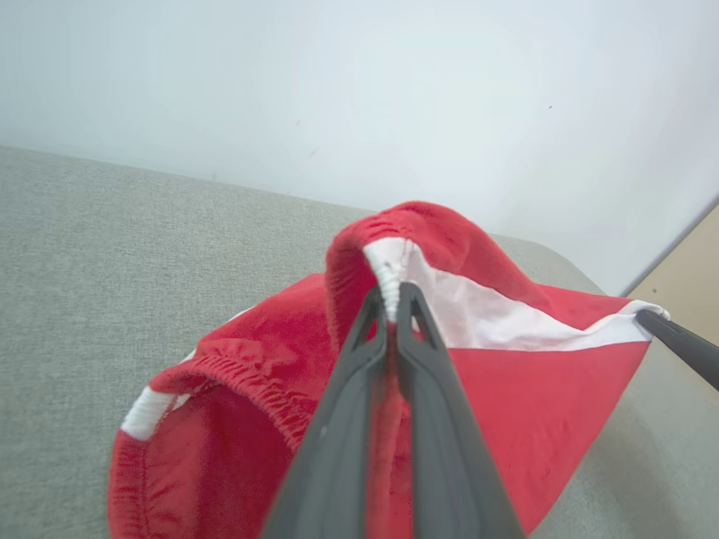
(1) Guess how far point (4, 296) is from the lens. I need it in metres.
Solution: 0.189 metres
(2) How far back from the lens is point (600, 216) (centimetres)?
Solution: 86.4 centimetres
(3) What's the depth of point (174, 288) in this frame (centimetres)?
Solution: 23.7 centimetres
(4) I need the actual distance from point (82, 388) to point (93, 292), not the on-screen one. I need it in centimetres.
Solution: 6.3 centimetres
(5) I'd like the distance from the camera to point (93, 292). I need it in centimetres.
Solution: 21.1 centimetres
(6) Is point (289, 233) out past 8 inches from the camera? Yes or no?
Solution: yes
